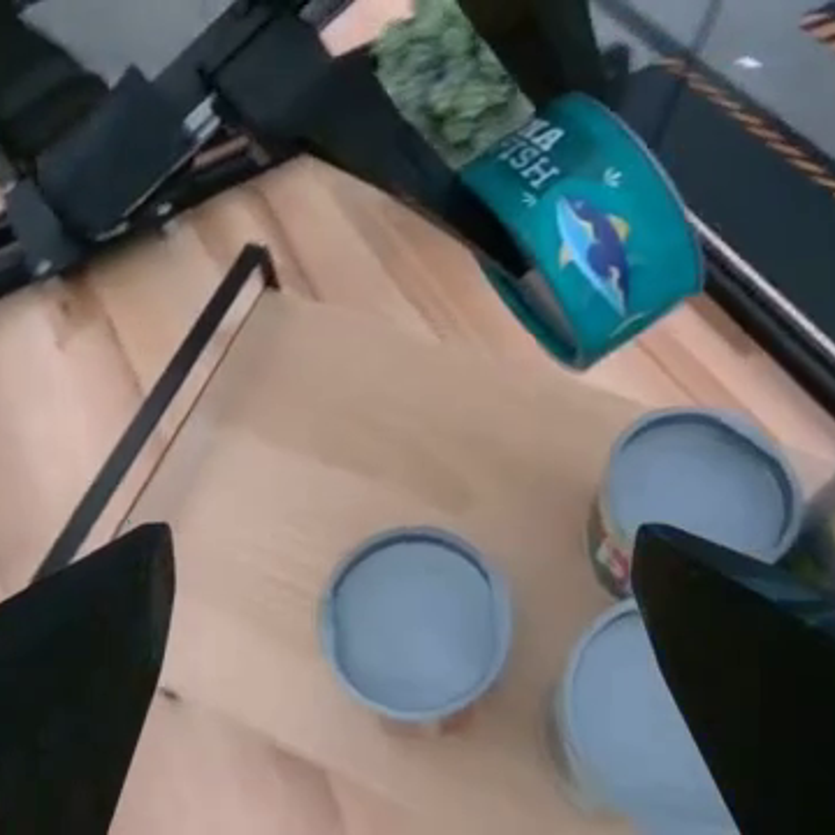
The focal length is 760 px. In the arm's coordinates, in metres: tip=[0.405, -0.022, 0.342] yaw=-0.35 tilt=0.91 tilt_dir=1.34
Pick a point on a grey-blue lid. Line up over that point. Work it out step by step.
Grey-blue lid: at (414, 613)
Going straight down, the gripper lands at: (452, 721)
Error right in the picture: about -0.011 m
Error up in the picture: about 0.035 m
Picture right, in the arm's axes = (cos(yaw), sin(yaw)) = (cos(-0.35), sin(-0.35)) = (0.939, -0.343)
Picture up, in the arm's axes = (-sin(yaw), cos(yaw)) = (0.343, 0.939)
Move = error right * picture right + error up * picture up = -0.011 * (0.939, -0.343) + 0.035 * (0.343, 0.939) = (0.002, 0.037) m
Target = tip + move = (0.405, -0.022) + (0.002, 0.037) = (0.407, 0.015) m
Length of the move = sqrt(0.002^2 + 0.037^2) = 0.037 m
Lined up before moving (within 0.02 m)? 0.037 >= 0.02, so no
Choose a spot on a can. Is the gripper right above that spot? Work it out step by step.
Can: at (699, 476)
Going straight down, the gripper lands at: (452, 721)
Error right in the picture: about 0.092 m
Error up in the picture: about 0.079 m
Picture right, in the arm's axes = (cos(yaw), sin(yaw)) = (cos(-0.35), sin(-0.35)) = (0.939, -0.343)
Picture up, in the arm's axes = (-sin(yaw), cos(yaw)) = (0.343, 0.939)
Move = error right * picture right + error up * picture up = 0.092 * (0.939, -0.343) + 0.079 * (0.343, 0.939) = (0.113, 0.043) m
Target = tip + move = (0.405, -0.022) + (0.113, 0.043) = (0.518, 0.021) m
Length of the move = sqrt(0.113^2 + 0.043^2) = 0.121 m
Lined up (within 0.02 m)? 0.121 >= 0.02, so no
